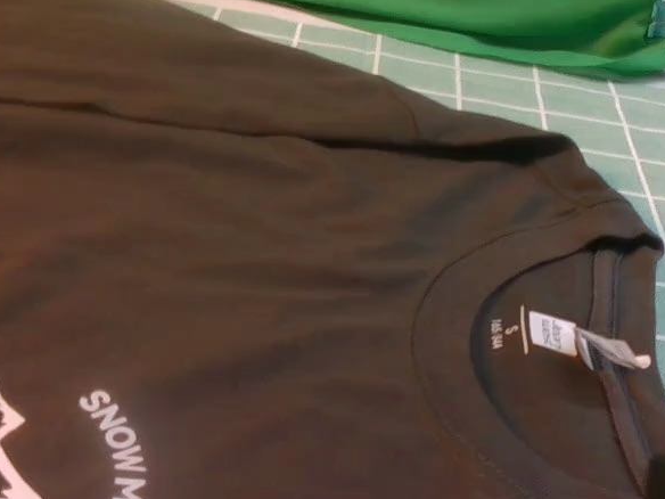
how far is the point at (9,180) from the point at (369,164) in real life 6.3 inches
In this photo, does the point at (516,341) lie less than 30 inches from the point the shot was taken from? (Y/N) Y
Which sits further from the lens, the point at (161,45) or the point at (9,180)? the point at (161,45)
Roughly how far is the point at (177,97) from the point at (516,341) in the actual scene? 8.7 inches
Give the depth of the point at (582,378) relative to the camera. 15.2 inches
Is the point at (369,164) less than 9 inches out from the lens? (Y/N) N
